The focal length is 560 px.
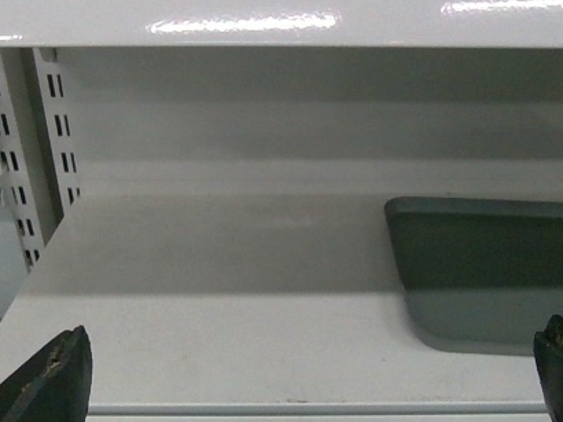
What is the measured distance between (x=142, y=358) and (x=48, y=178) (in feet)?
1.30

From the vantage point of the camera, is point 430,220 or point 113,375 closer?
point 113,375

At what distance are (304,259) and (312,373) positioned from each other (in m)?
0.16

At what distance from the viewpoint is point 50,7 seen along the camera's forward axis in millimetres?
255

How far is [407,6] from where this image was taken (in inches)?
10.12

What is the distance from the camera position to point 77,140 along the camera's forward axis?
70.6cm

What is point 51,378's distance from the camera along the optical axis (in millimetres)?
83

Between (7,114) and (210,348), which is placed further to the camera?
(7,114)

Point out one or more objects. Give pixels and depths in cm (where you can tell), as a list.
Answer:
- tray (537, 278)
- shelf (221, 304): 50.3 cm

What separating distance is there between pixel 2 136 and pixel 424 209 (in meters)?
0.53

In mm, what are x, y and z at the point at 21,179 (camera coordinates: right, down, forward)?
(-342, -42, 719)

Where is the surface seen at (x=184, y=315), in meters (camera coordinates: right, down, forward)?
(-0.086, 0.092, 0.487)

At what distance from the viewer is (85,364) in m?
0.10

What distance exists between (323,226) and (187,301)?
0.633 feet

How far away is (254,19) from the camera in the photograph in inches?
10.20

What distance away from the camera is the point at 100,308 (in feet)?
1.61

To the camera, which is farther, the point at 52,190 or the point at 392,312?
the point at 52,190

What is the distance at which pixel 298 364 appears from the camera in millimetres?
443
